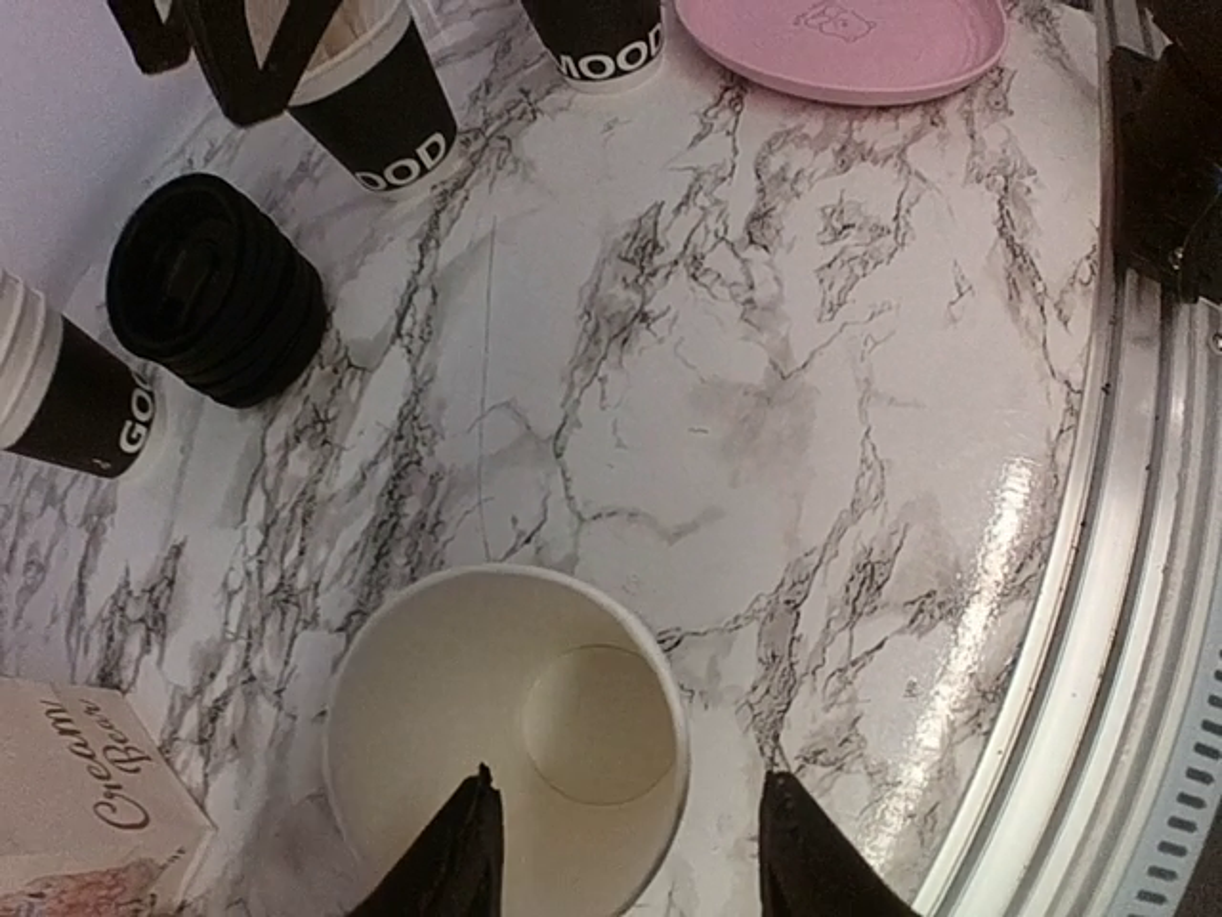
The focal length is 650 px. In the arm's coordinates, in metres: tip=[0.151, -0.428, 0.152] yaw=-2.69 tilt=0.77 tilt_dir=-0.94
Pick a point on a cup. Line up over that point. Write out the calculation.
Cup: at (506, 705)
Going straight down, the gripper lands at: (695, 737)
Error right in the image ≈ -0.065 m
Error up in the image ≈ 0.013 m
Image right, in the arm's axes = (cos(yaw), sin(yaw)) = (cos(-2.69), sin(-2.69)) = (-0.900, -0.436)
Image up, in the arm's axes = (-sin(yaw), cos(yaw)) = (0.436, -0.900)
Move = error right × image right + error up × image up = -0.065 × (-0.900, -0.436) + 0.013 × (0.436, -0.900) = (0.064, 0.017) m
New position = tip + move = (0.151, -0.428) + (0.064, 0.017) = (0.215, -0.411) m
Distance to move = √(0.064² + 0.017²) = 0.066 m
Lined up before the move (within 0.02 m)? 0.066 ≥ 0.02, so no
